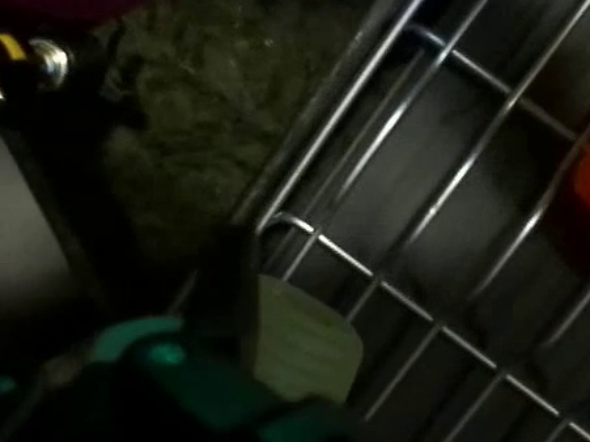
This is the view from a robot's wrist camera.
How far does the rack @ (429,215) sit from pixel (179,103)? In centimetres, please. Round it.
approx. 13 cm
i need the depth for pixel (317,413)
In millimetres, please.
approx. 98 mm
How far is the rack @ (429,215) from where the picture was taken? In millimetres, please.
approx. 384 mm
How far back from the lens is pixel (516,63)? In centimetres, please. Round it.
approx. 36 cm
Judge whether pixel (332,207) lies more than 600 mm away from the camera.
no
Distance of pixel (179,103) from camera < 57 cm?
yes
